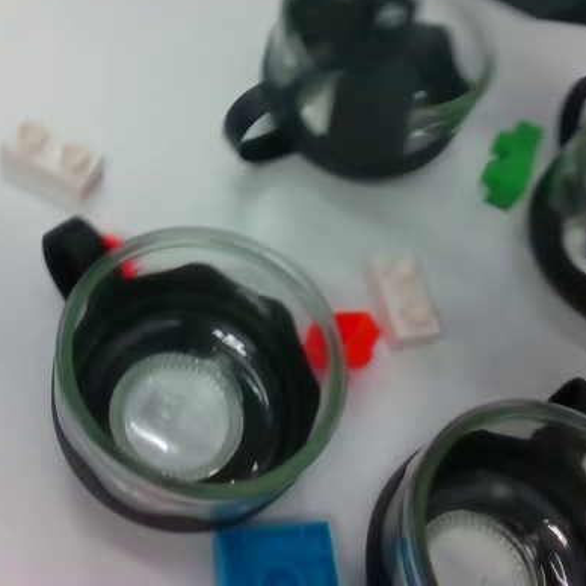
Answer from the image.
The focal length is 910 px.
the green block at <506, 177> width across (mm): 14
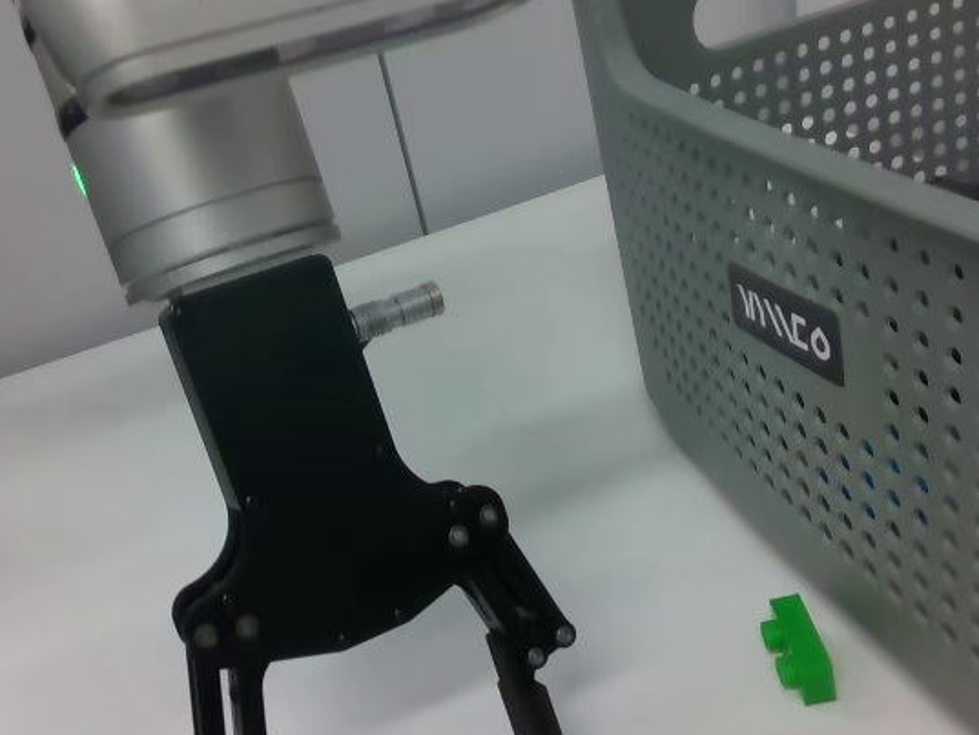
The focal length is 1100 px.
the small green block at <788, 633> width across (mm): 14
